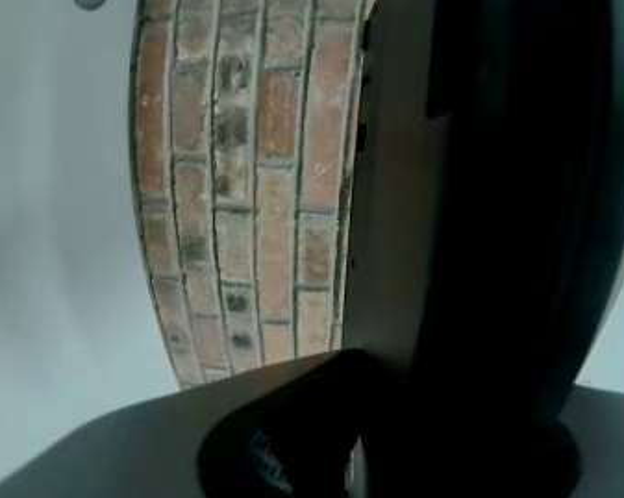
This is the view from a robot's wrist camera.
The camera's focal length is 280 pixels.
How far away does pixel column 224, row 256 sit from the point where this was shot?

Approx. 48.1 cm.

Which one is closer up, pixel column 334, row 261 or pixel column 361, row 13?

Pixel column 361, row 13.

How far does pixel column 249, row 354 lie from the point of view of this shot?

Approx. 56.2 cm.

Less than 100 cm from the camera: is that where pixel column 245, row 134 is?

Yes.

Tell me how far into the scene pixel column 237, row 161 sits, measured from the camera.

Approx. 42.0 cm.

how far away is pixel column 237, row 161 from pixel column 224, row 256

Approx. 15.6 cm.

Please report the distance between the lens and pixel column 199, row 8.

Approx. 33.7 cm.

